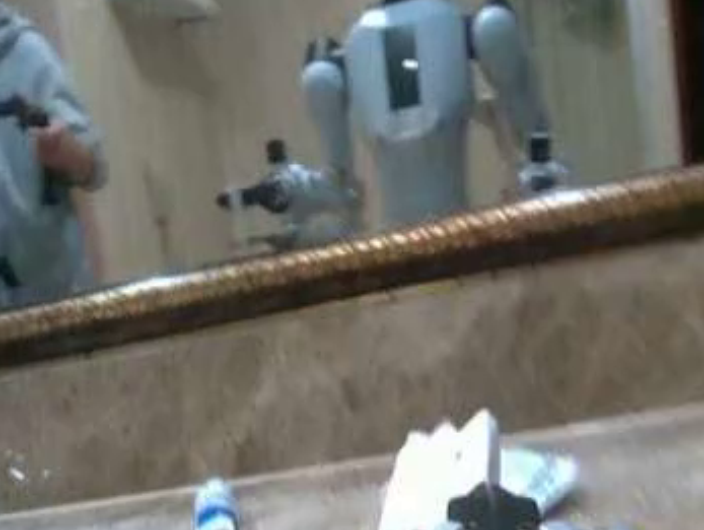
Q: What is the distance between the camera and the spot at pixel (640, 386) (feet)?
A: 2.0
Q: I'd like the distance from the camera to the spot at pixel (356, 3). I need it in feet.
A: 7.8
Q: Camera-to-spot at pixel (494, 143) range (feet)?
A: 4.3
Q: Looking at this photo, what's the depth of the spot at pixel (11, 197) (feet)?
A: 5.0
